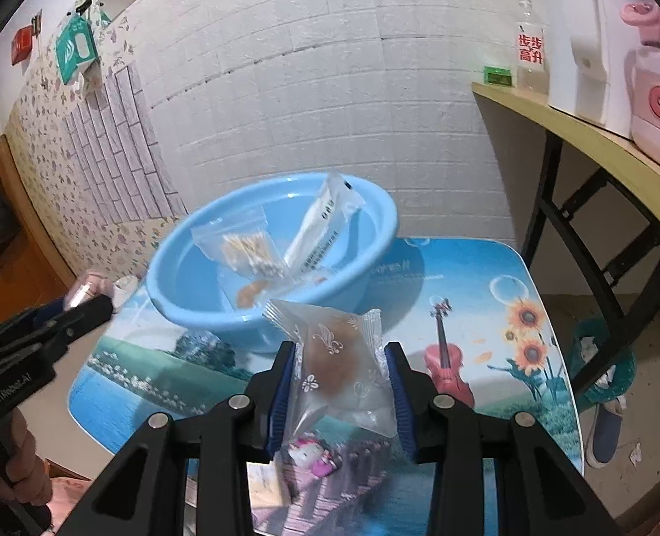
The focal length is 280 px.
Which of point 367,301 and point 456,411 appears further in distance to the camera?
point 367,301

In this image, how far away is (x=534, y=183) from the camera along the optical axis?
1.839 feet

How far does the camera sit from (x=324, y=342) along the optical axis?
0.113m

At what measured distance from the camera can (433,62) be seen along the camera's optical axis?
452mm

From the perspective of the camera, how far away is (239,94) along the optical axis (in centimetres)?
58.4

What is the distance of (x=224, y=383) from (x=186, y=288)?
110 mm

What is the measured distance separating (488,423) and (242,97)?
762 millimetres

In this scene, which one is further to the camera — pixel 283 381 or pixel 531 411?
pixel 531 411

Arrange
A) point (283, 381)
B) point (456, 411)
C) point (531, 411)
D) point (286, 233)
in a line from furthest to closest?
point (286, 233)
point (531, 411)
point (283, 381)
point (456, 411)

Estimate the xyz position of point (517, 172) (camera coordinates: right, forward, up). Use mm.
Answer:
(474, 560, 247)

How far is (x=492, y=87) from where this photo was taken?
362mm

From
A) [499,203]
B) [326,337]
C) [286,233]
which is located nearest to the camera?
[326,337]

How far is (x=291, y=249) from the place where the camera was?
0.274 m

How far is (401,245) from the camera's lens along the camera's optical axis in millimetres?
363

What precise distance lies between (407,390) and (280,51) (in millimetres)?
699

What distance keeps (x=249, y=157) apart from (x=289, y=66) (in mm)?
278

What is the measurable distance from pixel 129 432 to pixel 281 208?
0.337 metres

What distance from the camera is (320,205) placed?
10.96 inches

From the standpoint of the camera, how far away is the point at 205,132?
26.33 inches

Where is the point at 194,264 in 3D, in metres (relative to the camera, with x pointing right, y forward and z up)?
(-0.162, 0.305, 0.005)

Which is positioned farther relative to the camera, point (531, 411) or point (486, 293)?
point (486, 293)

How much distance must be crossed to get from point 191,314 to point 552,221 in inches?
24.50

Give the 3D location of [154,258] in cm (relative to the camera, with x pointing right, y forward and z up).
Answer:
(-18.9, 25.7, 1.2)
